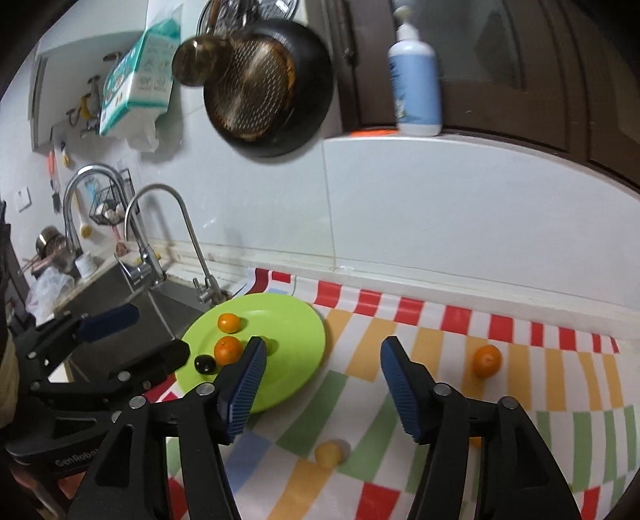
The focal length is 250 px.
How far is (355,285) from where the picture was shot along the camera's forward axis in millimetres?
389

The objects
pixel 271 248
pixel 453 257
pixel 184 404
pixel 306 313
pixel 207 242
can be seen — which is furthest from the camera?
pixel 207 242

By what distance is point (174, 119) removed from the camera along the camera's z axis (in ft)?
1.208

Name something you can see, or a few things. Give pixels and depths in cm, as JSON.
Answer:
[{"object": "yellow fruit", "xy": [328, 453], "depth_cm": 18.1}, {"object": "green plate", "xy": [296, 335], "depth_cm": 33.2}, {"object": "dark fruit", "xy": [205, 364], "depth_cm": 27.7}]

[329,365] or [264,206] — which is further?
[264,206]

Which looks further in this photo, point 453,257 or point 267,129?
point 453,257

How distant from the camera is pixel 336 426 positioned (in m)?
0.225

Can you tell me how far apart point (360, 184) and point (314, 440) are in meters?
0.314

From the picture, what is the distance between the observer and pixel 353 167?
303 mm

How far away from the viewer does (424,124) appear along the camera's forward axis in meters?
0.241

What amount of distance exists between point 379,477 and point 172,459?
0.226 m

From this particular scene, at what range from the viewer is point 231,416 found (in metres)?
0.066

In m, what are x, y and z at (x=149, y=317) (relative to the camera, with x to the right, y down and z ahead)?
(-0.392, 0.093, 0.449)

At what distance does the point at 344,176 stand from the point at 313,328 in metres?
0.211

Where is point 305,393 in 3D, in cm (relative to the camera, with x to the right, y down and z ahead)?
(-2.1, 13.8, 26.4)

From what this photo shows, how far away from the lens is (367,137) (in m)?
0.275

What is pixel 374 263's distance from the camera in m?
0.373

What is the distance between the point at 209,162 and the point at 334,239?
0.282 m
